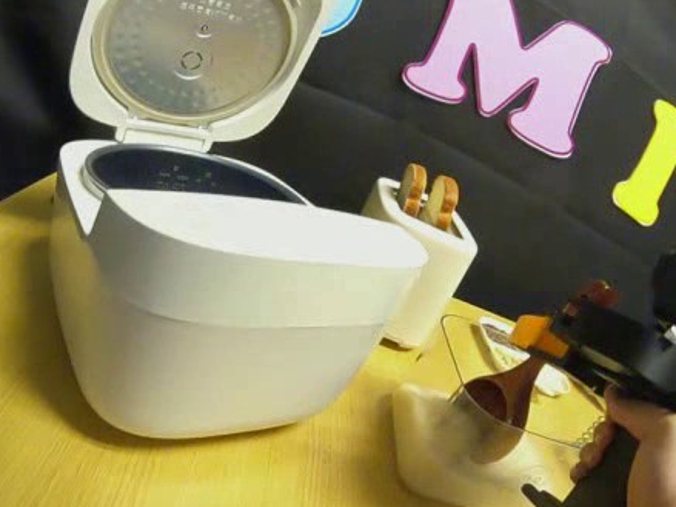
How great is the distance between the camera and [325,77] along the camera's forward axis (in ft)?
2.450

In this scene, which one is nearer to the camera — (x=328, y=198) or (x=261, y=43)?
(x=261, y=43)

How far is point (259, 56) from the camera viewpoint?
1.562ft

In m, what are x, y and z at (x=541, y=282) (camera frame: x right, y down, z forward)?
(0.412, 0.050, 0.927)

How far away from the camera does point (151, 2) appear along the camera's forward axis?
37.8cm

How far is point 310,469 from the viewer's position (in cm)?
35.4

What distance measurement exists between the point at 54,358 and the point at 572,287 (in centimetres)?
93.9

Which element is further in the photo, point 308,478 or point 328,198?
point 328,198

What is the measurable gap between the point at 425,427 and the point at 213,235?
0.912ft

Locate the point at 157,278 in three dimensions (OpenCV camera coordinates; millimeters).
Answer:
(-87, 13, 227)

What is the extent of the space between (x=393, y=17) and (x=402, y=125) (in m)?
0.207

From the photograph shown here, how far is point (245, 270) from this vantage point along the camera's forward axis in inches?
9.45

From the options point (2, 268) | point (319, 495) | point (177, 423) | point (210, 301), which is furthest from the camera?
point (2, 268)

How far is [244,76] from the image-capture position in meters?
0.485

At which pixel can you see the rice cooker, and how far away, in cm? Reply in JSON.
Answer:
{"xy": [220, 312], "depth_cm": 24.7}

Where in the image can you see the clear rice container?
(450, 455)

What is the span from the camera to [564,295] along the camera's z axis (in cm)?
94.5

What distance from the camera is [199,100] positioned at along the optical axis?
477 mm

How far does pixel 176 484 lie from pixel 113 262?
0.180 metres
